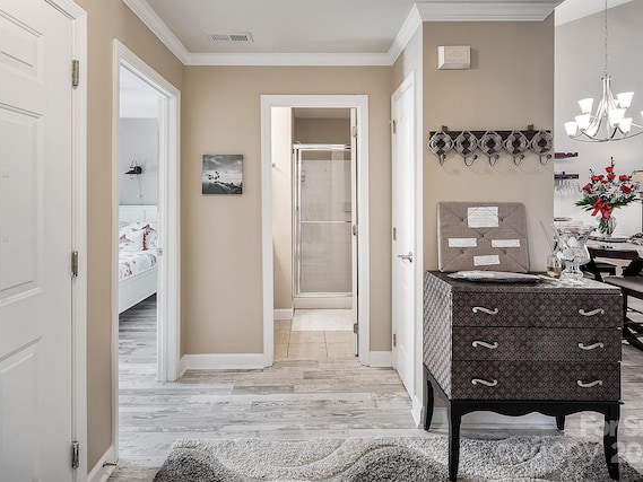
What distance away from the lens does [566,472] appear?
209 centimetres

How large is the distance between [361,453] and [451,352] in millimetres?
728

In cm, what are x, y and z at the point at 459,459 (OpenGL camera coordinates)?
(69, -109, -219)

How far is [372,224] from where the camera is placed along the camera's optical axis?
3.53 metres

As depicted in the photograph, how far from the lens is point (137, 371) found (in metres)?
3.53

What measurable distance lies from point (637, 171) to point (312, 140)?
461 centimetres

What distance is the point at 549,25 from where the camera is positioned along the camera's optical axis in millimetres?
2571

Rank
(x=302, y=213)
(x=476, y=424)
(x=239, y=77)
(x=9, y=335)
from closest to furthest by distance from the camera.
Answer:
1. (x=9, y=335)
2. (x=476, y=424)
3. (x=239, y=77)
4. (x=302, y=213)

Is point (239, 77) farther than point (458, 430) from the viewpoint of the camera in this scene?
Yes

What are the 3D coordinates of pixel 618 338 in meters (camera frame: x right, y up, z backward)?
(1.37, -0.45, -2.01)

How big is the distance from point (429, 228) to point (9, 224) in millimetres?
2010

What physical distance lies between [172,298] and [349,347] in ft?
5.50

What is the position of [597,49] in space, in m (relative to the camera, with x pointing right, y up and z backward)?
(3.99, 2.78, -6.32)

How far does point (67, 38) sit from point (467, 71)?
204cm

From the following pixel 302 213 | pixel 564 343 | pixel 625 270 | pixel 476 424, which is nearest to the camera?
pixel 564 343

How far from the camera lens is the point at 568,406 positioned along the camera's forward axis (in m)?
2.04

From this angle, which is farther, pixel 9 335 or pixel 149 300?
pixel 149 300

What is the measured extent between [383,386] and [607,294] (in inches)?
65.2

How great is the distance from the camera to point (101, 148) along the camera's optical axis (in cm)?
214

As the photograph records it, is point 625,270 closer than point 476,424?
No

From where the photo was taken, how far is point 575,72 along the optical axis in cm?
638

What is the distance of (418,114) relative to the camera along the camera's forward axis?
267 centimetres

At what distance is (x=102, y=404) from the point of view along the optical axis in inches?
85.1
